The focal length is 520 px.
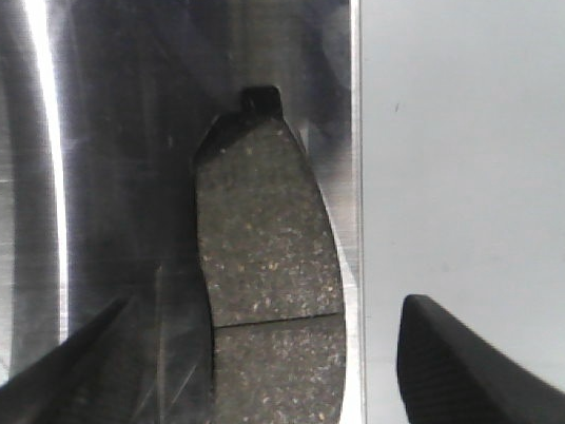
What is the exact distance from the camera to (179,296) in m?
0.142

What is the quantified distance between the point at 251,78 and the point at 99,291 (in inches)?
2.73

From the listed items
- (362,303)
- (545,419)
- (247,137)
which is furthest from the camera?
(362,303)

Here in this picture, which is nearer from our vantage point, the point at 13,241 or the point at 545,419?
the point at 545,419

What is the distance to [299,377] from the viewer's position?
5.40 inches

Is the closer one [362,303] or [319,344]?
[319,344]

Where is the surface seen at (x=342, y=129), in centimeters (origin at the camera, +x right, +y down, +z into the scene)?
(1.6, -2.2, 13.8)

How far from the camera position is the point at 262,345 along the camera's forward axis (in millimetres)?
135

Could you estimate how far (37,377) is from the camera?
82mm

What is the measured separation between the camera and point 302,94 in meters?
0.136

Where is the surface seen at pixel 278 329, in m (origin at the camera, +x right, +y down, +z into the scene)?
(-0.001, 0.030, 0.134)

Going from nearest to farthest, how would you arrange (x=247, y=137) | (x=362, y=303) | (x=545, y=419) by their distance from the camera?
1. (x=545, y=419)
2. (x=247, y=137)
3. (x=362, y=303)

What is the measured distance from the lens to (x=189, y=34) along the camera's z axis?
131 mm

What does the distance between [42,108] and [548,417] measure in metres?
0.126

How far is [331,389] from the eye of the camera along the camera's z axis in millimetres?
139

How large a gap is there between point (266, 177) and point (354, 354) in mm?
67

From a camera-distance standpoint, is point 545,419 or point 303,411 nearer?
point 545,419

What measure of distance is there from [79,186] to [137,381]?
0.052 metres

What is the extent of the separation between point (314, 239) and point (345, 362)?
0.112 ft

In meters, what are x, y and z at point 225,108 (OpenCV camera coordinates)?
(-0.015, -0.027, 0.135)

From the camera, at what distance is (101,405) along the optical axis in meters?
0.106

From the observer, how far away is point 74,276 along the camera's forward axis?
0.456 ft

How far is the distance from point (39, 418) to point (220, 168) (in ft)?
0.219
